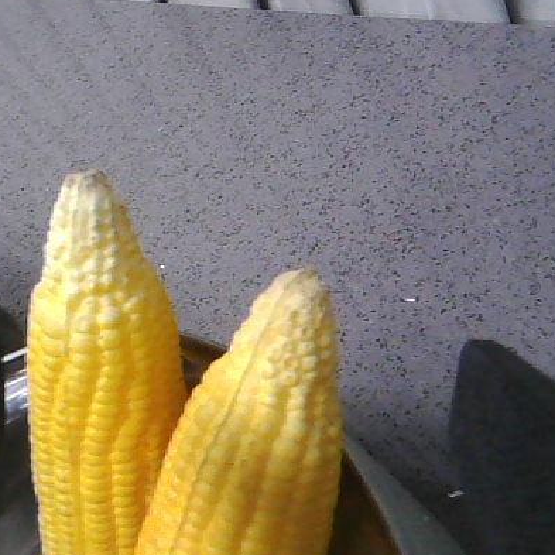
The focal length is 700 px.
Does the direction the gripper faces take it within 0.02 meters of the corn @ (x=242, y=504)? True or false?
false

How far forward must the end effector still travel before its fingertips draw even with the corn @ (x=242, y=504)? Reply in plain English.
In the pointing direction, the distance still to close between the jaws and the corn @ (x=242, y=504) is 0.021 meters.

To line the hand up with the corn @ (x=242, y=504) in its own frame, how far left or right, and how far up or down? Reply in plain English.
The sideways and vertical offset from the gripper's axis to the corn @ (x=242, y=504) is 0.002 meters right and 0.044 meters down.

